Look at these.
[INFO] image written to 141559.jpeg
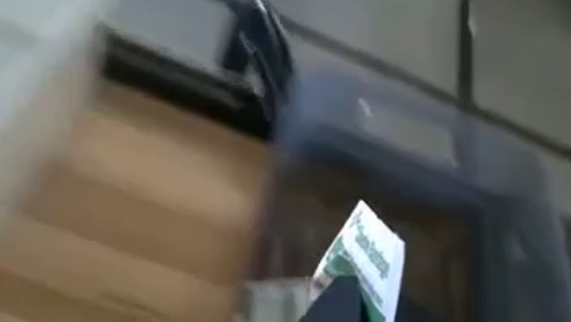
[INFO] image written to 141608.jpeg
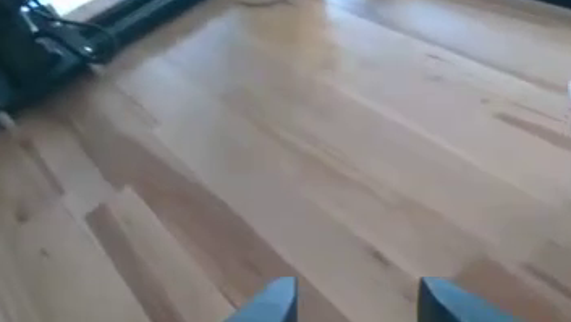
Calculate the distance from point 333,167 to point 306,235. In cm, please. 6.2 centimetres.
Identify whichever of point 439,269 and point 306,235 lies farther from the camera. Point 306,235.
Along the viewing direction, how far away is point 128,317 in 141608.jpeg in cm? 33.2 centimetres.
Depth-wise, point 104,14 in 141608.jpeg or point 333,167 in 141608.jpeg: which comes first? Point 333,167 in 141608.jpeg.
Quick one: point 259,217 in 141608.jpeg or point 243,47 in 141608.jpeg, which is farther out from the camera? Point 243,47 in 141608.jpeg.
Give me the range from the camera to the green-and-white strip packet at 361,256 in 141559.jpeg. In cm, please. 10.1 centimetres.
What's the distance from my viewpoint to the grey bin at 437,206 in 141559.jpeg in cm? 30.9 centimetres.
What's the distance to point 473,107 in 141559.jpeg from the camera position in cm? 192.4 centimetres.
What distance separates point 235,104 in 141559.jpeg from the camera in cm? 30.9 centimetres.
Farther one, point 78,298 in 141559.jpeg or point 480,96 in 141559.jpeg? Point 480,96 in 141559.jpeg.
